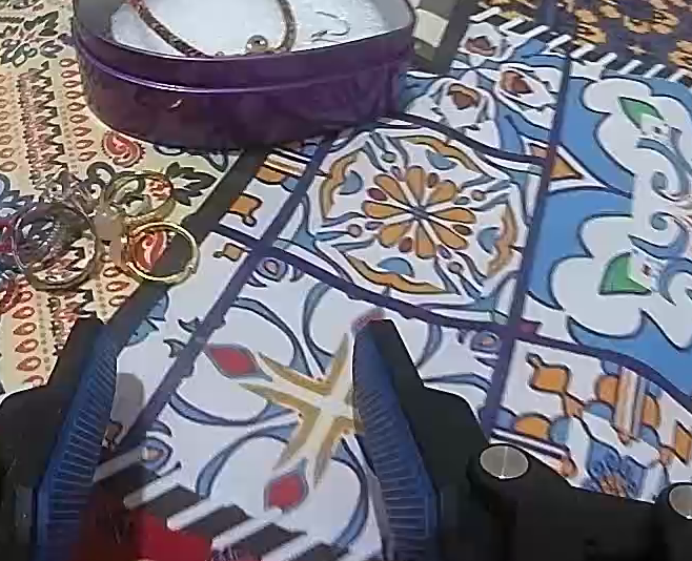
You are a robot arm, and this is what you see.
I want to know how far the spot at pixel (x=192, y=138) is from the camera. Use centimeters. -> Close to 18.0 centimeters.
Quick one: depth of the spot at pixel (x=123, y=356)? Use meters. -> Roughly 0.140 meters from the viewpoint.
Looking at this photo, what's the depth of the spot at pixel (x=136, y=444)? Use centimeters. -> 12.8 centimeters, roughly.
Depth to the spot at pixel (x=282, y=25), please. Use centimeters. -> About 18.5 centimeters.
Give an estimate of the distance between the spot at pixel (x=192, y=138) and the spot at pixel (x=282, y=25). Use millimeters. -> About 45 millimeters, straight-line.
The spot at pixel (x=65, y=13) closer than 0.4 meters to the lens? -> yep
